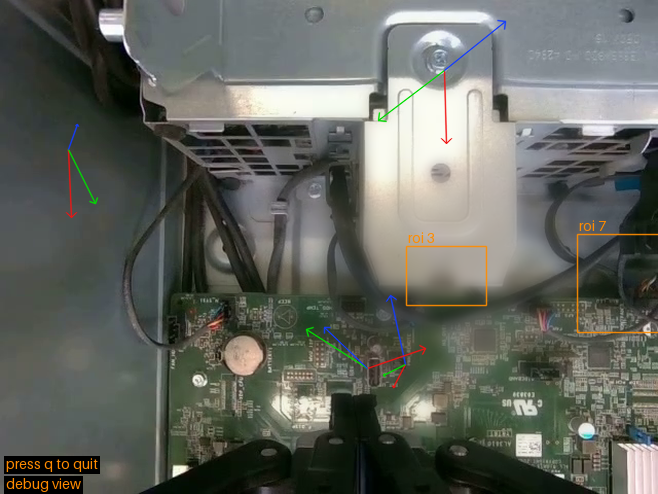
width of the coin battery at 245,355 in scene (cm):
2.0
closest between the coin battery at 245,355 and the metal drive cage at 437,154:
metal drive cage
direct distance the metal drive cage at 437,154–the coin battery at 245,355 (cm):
13.4
